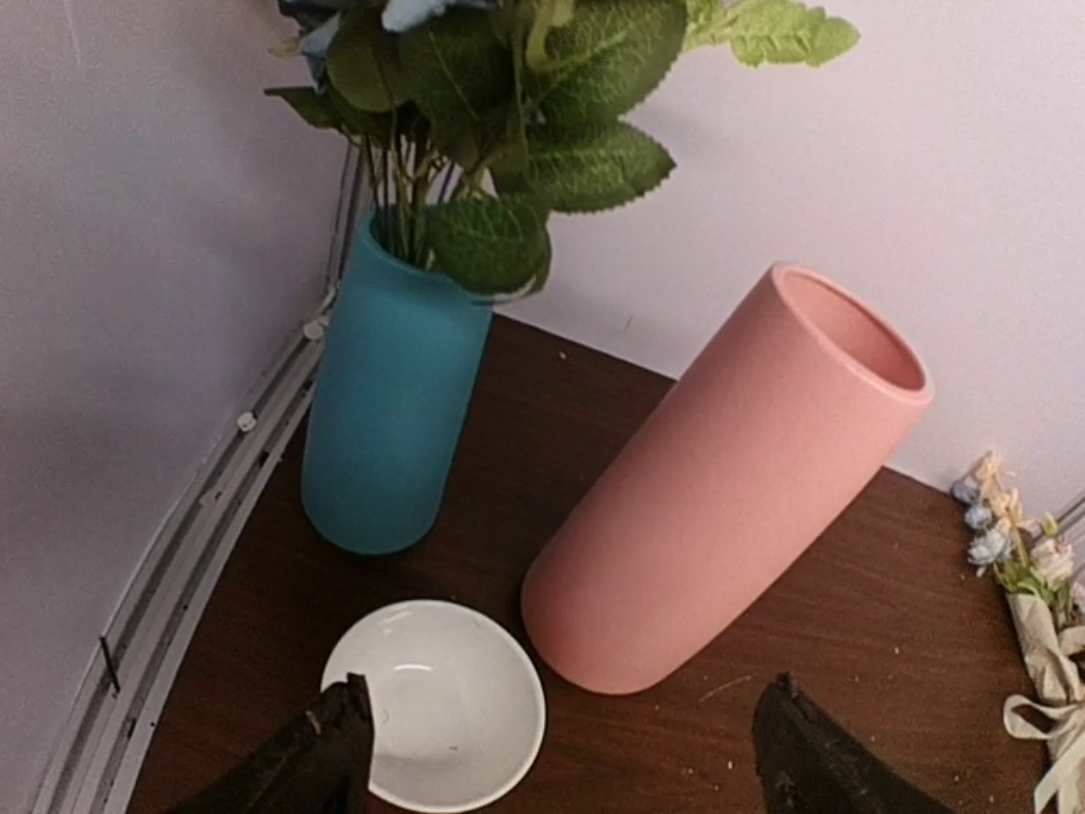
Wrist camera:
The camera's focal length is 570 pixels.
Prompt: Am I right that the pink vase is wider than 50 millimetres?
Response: yes

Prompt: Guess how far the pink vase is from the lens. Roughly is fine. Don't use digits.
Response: one hundred ninety-one millimetres

